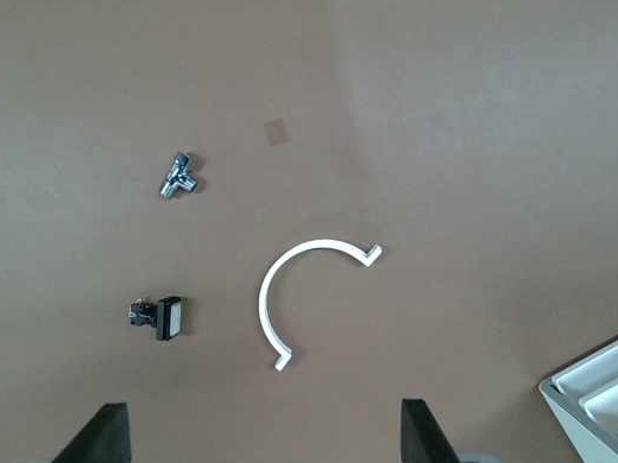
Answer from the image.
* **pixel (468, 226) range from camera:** 0.575 metres
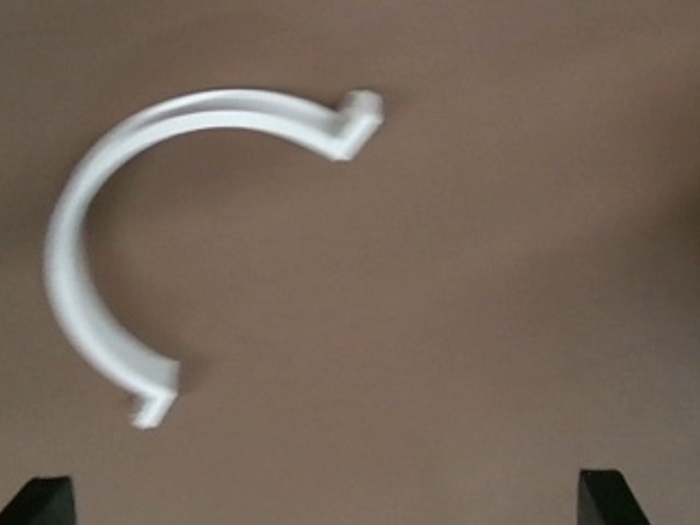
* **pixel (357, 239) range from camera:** 0.411 metres
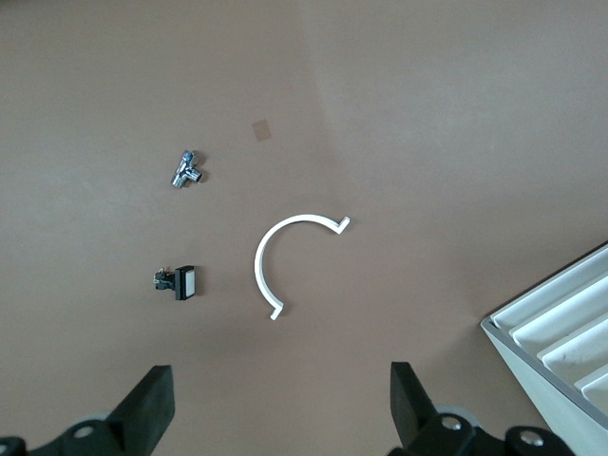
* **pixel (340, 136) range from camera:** 0.565 metres
